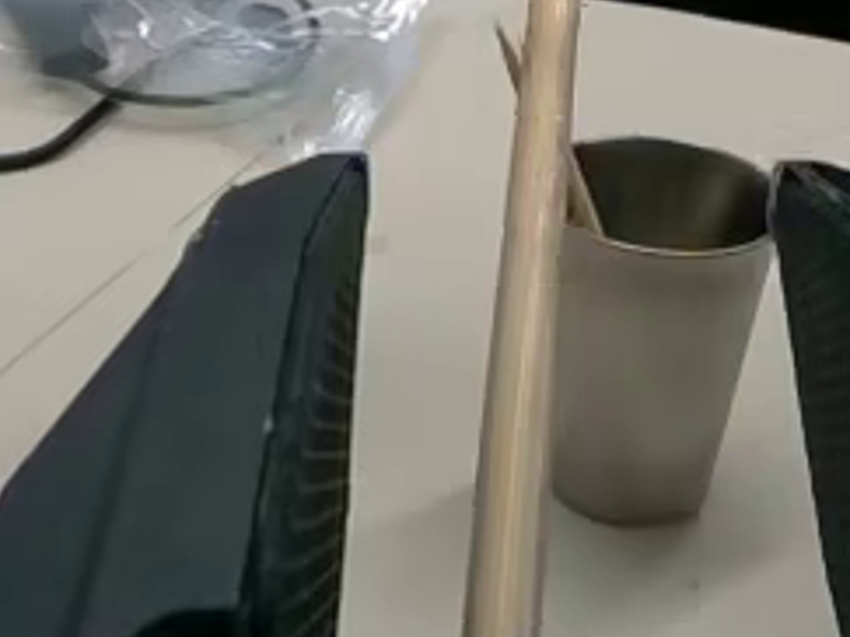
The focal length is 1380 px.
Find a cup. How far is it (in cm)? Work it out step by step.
Location: (655, 330)
Endpoints: (639, 524), (676, 141)
Size in the image = √((676 - 639)² + (524 - 141)²) = 385 px
Real size ≈ 9.6 cm
Distance from the camera = focal length × real size / size in the image = 1380 × 9.6 / 385 = 34.4 cm
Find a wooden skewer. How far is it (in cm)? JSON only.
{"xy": [512, 435], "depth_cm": 9.4}
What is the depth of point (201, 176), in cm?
49.9
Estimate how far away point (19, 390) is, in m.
0.373
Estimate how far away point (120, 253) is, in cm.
44.5
